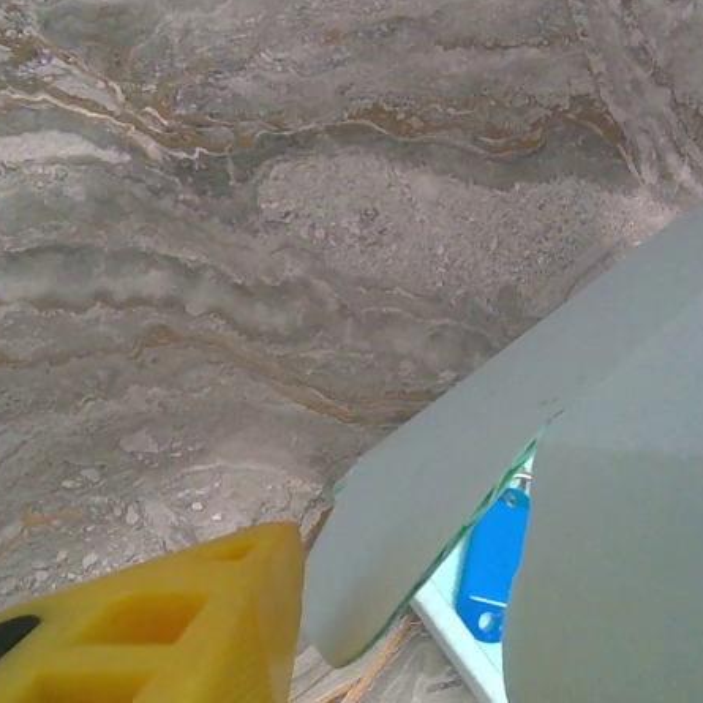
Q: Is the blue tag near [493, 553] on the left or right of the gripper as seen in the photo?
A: From what I can see, right.
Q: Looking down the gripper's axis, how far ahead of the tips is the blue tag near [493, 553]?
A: Still 0.080 metres.
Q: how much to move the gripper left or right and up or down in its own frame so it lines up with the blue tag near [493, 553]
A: It's 0.022 metres to the right and 0.081 metres down in the gripper's frame.
